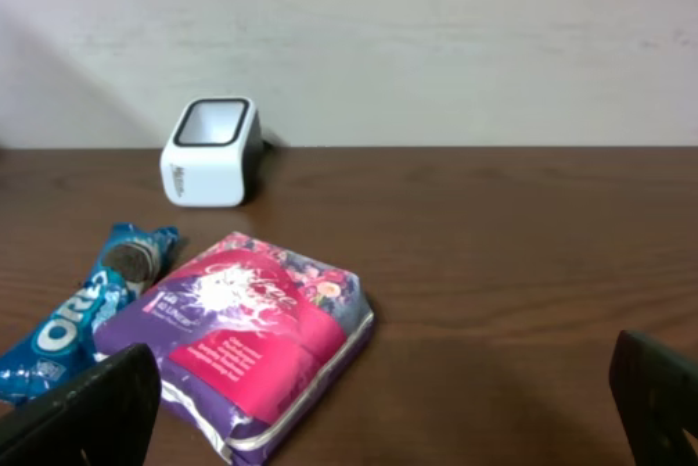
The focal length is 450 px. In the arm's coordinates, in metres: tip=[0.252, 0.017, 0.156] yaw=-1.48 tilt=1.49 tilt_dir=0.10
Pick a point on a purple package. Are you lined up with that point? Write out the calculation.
Purple package: pixel (251, 322)
Where the gripper would land if lowered straight down: below the picture
Offset right in the picture ≈ -0.076 m
Offset up in the picture ≈ 0.126 m
Picture right, in the arm's axes = (cos(yaw), sin(yaw)) = (cos(-1.48), sin(-1.48)) = (0.091, -0.996)
Picture up, in the arm's axes = (-sin(yaw), cos(yaw)) = (0.996, 0.091)
Move = offset right · picture right + offset up · picture up = -0.076 · (0.091, -0.996) + 0.126 · (0.996, 0.091) = (0.119, 0.087) m
New position = tip + move = (0.252, 0.017) + (0.119, 0.087) = (0.371, 0.104) m
Length of the move = √(0.119² + 0.087²) = 0.147 m
Lined up (within 0.02 m)? 0.147 ≥ 0.02, so no
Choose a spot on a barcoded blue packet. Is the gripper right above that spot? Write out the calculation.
Barcoded blue packet: pixel (51, 355)
Where the gripper would land if lowered straight down: below the picture
Offset right in the picture ≈ -0.207 m
Offset up in the picture ≈ 0.130 m
Picture right, in the arm's axes = (cos(yaw), sin(yaw)) = (cos(-1.48), sin(-1.48)) = (0.091, -0.996)
Picture up, in the arm's axes = (-sin(yaw), cos(yaw)) = (0.996, 0.091)
Move = offset right · picture right + offset up · picture up = -0.207 · (0.091, -0.996) + 0.130 · (0.996, 0.091) = (0.111, 0.218) m
New position = tip + move = (0.252, 0.017) + (0.111, 0.218) = (0.363, 0.235) m
Length of the move = √(0.111² + 0.218²) = 0.245 m
Lined up (within 0.02 m)? 0.245 ≥ 0.02, so no
